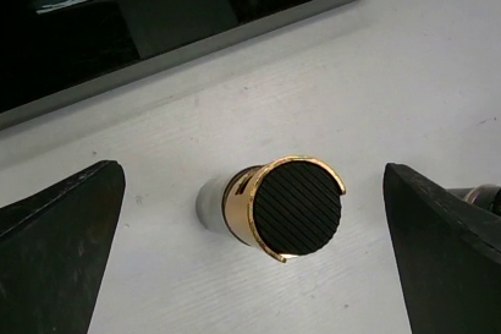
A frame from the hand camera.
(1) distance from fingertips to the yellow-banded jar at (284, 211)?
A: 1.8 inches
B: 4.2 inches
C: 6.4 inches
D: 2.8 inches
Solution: A: 1.8 inches
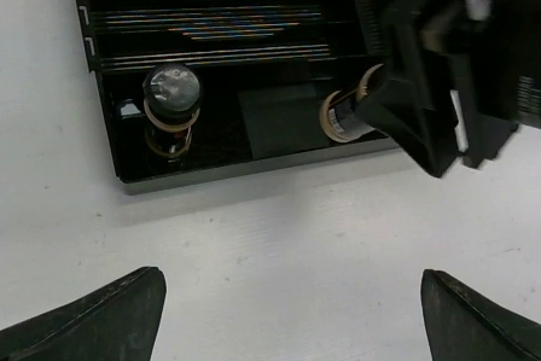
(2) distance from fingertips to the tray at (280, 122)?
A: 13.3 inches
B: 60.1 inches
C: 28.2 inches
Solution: A: 13.3 inches
